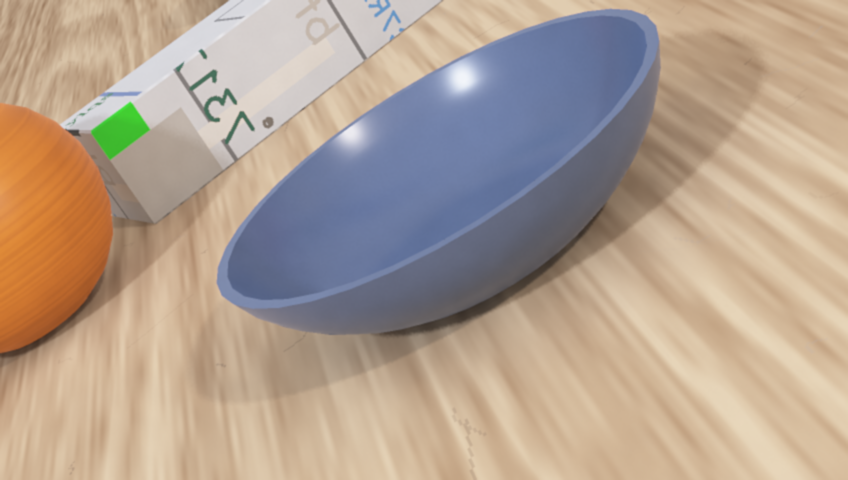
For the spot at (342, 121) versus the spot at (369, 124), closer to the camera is the spot at (369, 124).
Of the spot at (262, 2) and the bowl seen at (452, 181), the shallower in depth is the bowl seen at (452, 181).
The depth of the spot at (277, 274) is 40.4 cm.
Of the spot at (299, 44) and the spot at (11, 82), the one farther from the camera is the spot at (11, 82).
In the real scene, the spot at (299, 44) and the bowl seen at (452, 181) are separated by 18.1 cm, point to point.
